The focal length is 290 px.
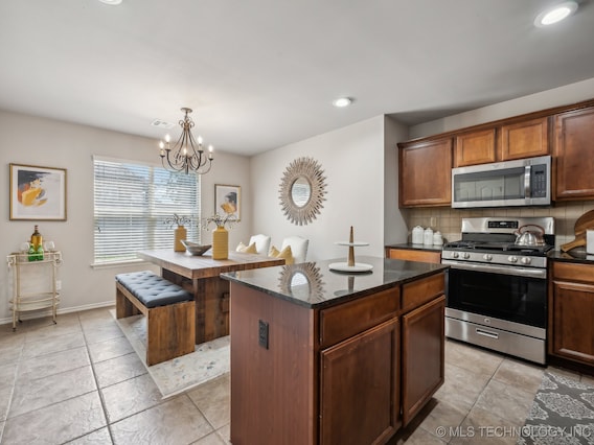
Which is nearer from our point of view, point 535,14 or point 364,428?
point 364,428

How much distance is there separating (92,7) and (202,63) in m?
0.77

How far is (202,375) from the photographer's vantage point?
2206mm

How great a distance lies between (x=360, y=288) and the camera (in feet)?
4.25

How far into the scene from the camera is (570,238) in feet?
9.17

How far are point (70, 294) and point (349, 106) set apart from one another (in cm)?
424

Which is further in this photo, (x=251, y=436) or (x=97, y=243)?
(x=97, y=243)

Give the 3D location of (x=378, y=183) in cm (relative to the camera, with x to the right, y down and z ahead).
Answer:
(100, -48, 355)

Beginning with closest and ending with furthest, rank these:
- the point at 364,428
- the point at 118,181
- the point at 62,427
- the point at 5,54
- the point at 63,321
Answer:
the point at 364,428 < the point at 62,427 < the point at 5,54 < the point at 63,321 < the point at 118,181

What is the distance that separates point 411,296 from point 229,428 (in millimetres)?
1299

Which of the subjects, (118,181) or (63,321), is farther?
(118,181)

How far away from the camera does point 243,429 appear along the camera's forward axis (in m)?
1.45

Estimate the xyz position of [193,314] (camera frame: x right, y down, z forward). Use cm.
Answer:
(-94, 84, 256)

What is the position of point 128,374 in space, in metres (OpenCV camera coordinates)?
(-1.33, 1.20, 2.21)

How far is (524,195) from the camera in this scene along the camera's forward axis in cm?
275

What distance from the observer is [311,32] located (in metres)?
1.97

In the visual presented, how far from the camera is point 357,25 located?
6.23ft

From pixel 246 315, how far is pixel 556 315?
8.57ft

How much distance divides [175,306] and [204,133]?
266 centimetres

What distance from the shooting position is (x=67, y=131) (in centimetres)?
365

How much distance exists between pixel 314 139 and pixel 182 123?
1947mm

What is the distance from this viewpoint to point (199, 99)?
3.01 meters

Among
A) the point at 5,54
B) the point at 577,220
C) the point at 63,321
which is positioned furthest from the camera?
the point at 63,321
